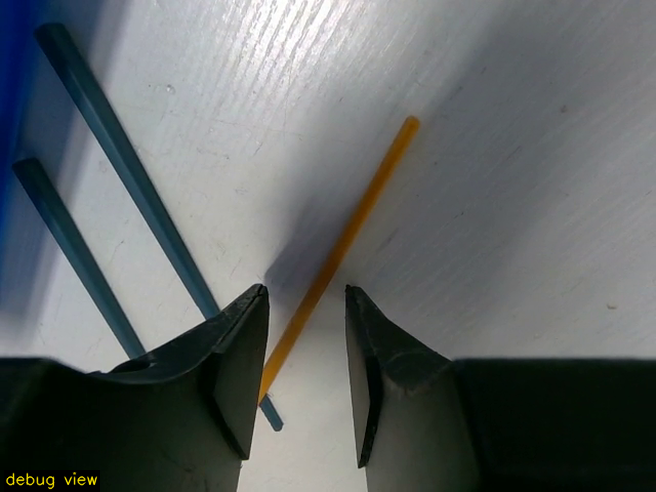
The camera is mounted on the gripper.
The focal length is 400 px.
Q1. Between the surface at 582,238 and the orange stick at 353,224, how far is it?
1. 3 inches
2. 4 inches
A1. 1

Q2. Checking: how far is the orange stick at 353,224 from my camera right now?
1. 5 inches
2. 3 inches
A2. 1

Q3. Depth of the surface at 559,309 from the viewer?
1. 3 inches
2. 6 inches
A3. 2

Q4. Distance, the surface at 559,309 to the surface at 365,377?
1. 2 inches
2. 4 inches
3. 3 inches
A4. 2

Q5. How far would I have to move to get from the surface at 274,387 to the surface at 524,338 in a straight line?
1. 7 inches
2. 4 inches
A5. 2

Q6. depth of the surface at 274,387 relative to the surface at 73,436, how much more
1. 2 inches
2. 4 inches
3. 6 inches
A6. 3

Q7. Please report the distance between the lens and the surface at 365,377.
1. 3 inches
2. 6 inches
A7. 1

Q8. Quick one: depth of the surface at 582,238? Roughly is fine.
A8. 5 inches

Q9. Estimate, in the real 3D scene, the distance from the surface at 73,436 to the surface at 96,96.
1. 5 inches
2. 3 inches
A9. 1

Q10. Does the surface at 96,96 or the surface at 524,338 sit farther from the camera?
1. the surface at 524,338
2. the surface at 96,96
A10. 1

